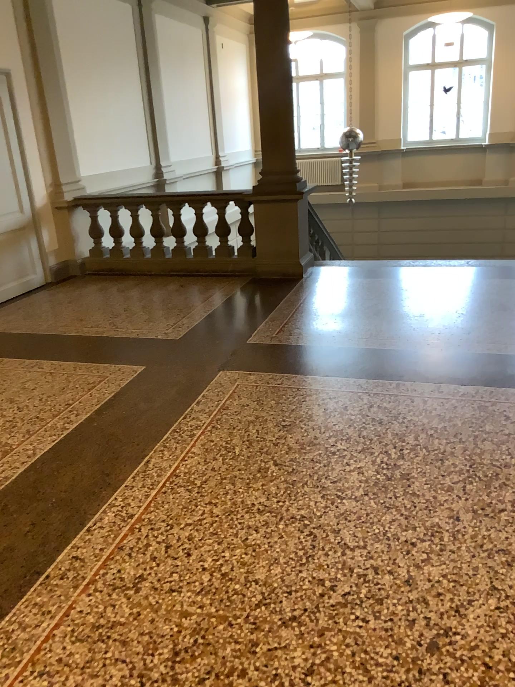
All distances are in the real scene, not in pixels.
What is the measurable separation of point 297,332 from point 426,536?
2390mm

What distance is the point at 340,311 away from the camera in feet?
15.9

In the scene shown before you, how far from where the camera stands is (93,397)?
139 inches

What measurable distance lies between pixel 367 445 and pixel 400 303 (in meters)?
2.43

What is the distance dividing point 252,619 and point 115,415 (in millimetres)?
1695

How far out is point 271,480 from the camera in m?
2.57

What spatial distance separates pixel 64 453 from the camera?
290 centimetres

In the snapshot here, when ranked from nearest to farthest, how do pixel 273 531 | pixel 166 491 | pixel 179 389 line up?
pixel 273 531, pixel 166 491, pixel 179 389

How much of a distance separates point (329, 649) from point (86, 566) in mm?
948

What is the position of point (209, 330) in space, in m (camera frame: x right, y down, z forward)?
(-0.38, -0.05, 4.54)

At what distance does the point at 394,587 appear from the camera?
1.93m

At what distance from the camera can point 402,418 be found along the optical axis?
3025 millimetres

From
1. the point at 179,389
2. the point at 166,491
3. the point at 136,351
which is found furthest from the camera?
the point at 136,351

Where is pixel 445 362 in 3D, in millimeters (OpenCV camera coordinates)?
(1218, 170, 3670)

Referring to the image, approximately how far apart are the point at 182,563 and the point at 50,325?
326 cm

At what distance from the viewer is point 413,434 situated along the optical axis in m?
2.86

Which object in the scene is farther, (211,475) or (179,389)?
(179,389)

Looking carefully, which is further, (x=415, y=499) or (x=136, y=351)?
(x=136, y=351)

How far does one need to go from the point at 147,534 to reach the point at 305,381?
1568mm

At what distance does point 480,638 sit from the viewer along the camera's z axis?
1.72 metres

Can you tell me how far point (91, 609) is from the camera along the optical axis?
1.92m

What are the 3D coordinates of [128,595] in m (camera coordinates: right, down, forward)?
(-0.44, 0.90, 1.96)

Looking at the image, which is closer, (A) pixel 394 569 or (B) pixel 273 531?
(A) pixel 394 569
